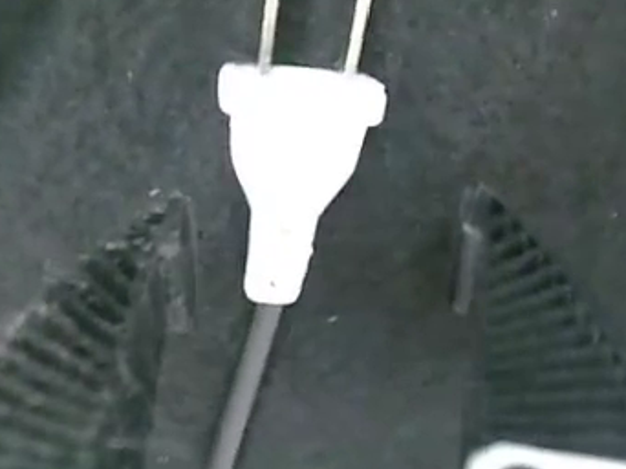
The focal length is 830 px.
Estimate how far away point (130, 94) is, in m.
0.128
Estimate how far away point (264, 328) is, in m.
0.144
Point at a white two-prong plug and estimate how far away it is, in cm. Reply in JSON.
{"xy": [302, 121], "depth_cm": 12.1}
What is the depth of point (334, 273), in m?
0.141
